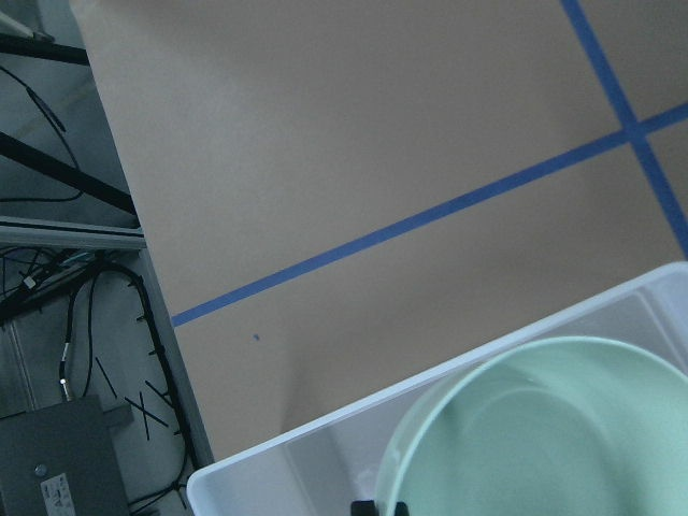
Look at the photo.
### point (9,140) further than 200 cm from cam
no

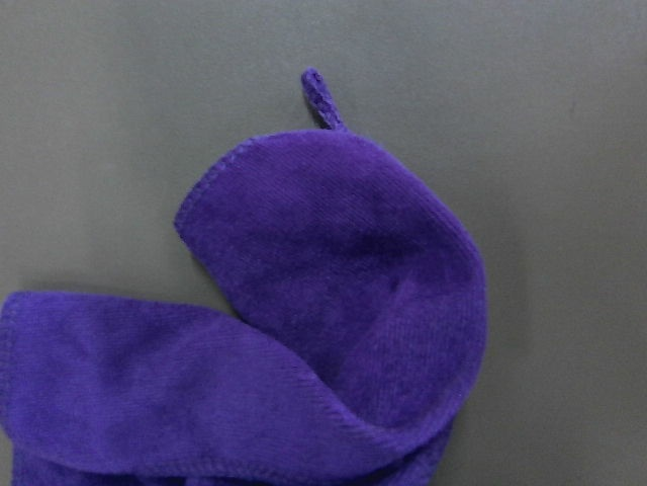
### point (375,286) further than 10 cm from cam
yes

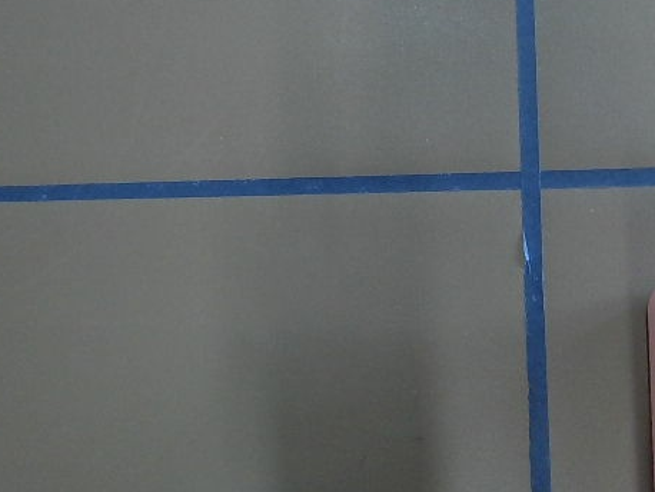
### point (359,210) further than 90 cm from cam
no

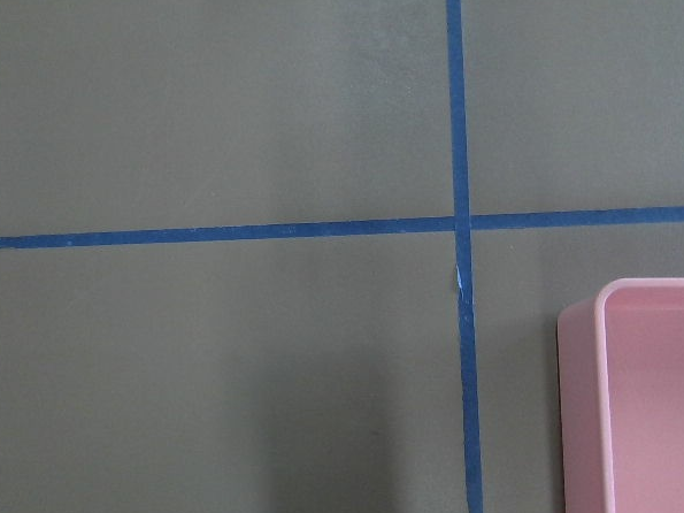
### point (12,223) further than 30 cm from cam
yes

